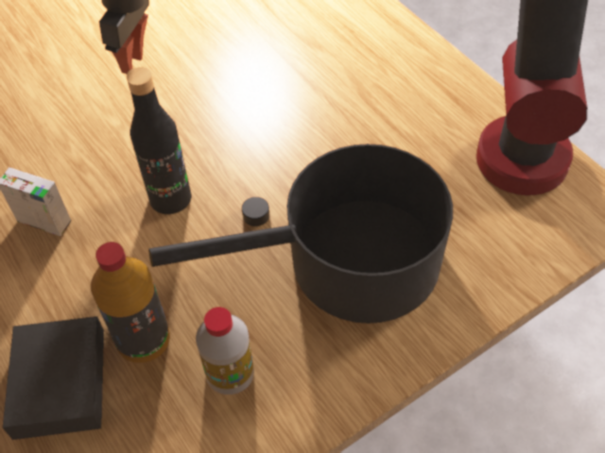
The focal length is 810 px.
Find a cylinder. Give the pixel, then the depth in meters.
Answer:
(255,211), 1.088 meters

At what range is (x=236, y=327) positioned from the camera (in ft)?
2.902

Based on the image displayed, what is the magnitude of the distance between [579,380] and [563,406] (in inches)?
3.18

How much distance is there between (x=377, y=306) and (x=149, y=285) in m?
0.272

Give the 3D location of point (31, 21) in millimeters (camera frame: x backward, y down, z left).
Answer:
(-1368, -349, 459)

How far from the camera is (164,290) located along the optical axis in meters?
1.042

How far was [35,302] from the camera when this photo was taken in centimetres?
103.7

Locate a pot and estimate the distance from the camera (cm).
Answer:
[354, 232], 108.3 cm

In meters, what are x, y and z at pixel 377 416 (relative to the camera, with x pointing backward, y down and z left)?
(-0.932, 0.220, -0.087)

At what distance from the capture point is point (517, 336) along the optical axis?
201.1 centimetres

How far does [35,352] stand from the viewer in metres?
0.952

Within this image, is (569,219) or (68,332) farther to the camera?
(569,219)

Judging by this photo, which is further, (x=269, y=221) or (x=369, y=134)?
(x=369, y=134)

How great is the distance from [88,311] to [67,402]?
14.5cm

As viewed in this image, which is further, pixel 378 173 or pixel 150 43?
pixel 150 43

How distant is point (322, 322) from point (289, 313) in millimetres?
43

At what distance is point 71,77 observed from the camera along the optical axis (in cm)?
128.3

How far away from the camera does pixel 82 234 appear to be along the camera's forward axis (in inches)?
43.26

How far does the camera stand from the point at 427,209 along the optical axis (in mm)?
1056
